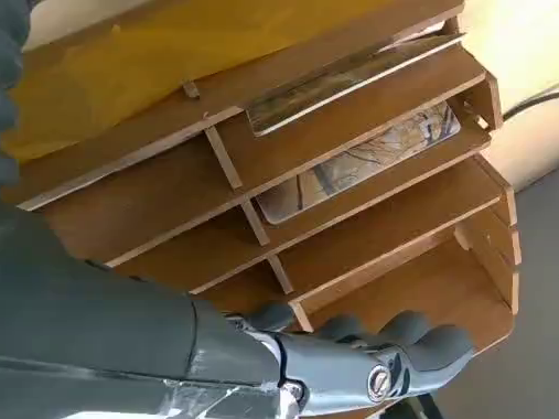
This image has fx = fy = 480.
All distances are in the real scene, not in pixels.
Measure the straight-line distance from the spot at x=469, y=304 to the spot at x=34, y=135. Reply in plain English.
22 centimeters or so.

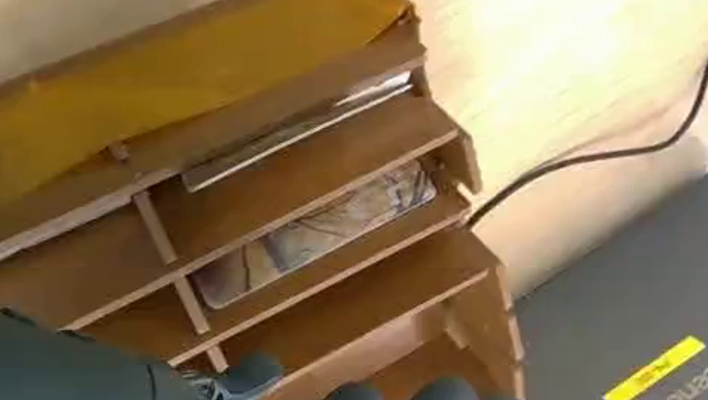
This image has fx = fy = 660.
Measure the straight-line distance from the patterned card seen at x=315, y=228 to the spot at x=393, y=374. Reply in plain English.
11 centimeters or so.

